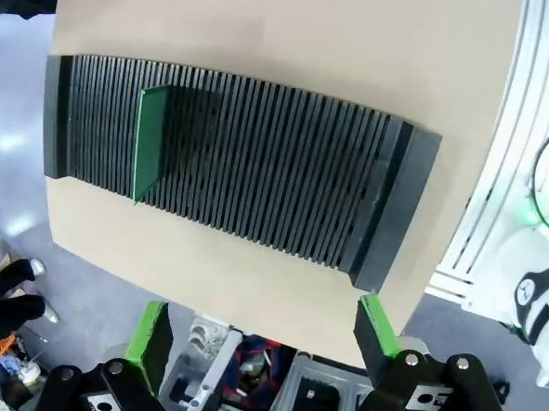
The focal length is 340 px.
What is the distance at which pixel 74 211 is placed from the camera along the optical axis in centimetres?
48.1

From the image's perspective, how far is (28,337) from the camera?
252.2 centimetres

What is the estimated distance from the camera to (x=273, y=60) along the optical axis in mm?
334

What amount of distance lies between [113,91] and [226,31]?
0.158 m

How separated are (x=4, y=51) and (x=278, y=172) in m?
2.212

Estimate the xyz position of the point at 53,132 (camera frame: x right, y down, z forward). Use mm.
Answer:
(-302, -102, 386)

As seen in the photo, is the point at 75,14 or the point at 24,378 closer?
the point at 75,14

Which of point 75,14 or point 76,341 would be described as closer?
point 75,14

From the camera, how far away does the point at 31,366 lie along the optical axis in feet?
7.126

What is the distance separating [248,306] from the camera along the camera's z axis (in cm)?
45.1

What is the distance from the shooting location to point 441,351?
1.401 meters

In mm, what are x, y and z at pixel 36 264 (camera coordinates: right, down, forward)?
(-1697, 419, 1964)

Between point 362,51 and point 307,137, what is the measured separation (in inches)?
4.19

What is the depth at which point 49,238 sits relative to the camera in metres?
1.857

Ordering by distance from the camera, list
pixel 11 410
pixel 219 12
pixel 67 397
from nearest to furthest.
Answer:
pixel 67 397 → pixel 219 12 → pixel 11 410

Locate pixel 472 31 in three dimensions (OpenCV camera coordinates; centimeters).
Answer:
(20.2, -17.8, 26.9)

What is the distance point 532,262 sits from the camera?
0.391 m

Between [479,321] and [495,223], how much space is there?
1.137m

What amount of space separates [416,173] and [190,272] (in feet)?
1.054

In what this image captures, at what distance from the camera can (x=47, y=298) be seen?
212.8 cm

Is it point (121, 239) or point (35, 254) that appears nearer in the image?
point (121, 239)

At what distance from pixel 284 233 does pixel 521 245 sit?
38.4cm

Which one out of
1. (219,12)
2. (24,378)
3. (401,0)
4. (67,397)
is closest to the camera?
(67,397)
